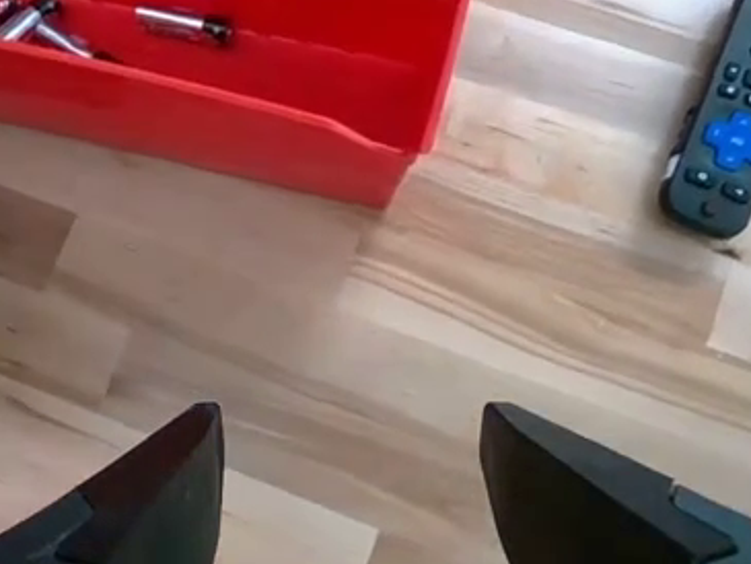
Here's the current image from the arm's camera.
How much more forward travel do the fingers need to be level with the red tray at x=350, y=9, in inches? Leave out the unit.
9.7

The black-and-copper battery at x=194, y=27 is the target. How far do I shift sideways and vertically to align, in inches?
left by 2.6; up by 2.9

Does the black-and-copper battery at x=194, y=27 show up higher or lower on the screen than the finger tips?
higher

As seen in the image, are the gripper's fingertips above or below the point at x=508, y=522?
above

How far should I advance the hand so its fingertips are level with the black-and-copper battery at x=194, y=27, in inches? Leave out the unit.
10.8

